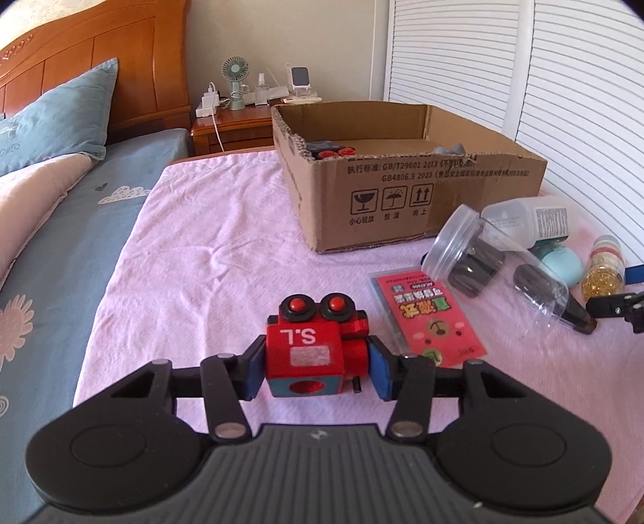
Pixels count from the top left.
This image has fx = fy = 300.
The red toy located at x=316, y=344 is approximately 5 centimeters in width.
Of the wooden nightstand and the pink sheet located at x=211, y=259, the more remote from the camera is the wooden nightstand.
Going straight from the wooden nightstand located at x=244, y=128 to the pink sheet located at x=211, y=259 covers 74 centimeters.
